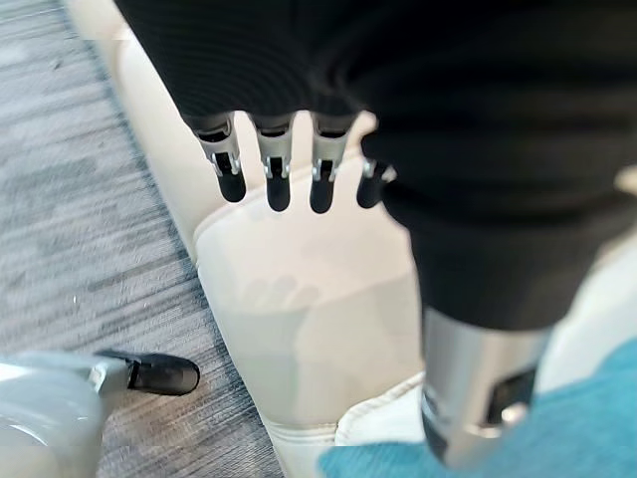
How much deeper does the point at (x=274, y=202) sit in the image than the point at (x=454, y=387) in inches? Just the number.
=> 4.5
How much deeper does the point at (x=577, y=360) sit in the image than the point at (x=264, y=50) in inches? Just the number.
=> 4.6
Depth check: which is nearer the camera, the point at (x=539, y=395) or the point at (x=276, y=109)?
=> point at (x=276, y=109)
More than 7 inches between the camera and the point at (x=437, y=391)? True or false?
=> false
